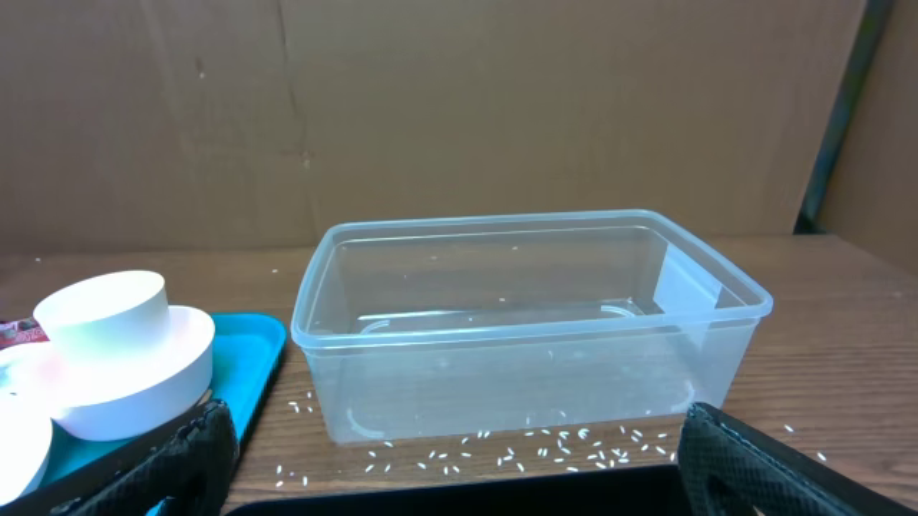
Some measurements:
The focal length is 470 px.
- Compute the distance between the fingertips and the tub seen at x=517, y=330. Report lengths in centimeters. Just the number.
= 19.4
